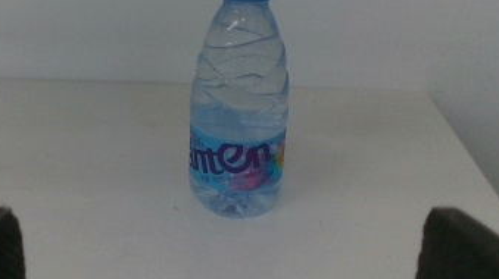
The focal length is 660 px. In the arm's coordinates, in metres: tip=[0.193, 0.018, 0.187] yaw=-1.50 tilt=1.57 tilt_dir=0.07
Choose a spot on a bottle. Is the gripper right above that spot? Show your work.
Bottle: at (236, 96)
Where the gripper would land: below the image
Error right in the image ≈ 0.024 m
Error up in the image ≈ 0.299 m
Image right, in the arm's axes = (cos(yaw), sin(yaw)) = (cos(-1.50), sin(-1.50)) = (0.071, -0.997)
Image up, in the arm's axes = (-sin(yaw), cos(yaw)) = (0.997, 0.071)
Move = error right × image right + error up × image up = 0.024 × (0.071, -0.997) + 0.299 × (0.997, 0.071) = (0.300, -0.003) m
Goal = tip + move = (0.193, 0.018) + (0.300, -0.003) = (0.493, 0.015) m
Distance to move = √(0.300² + (-0.003)²) = 0.300 m
Lined up (within 0.02 m)? 0.300 ≥ 0.02, so no
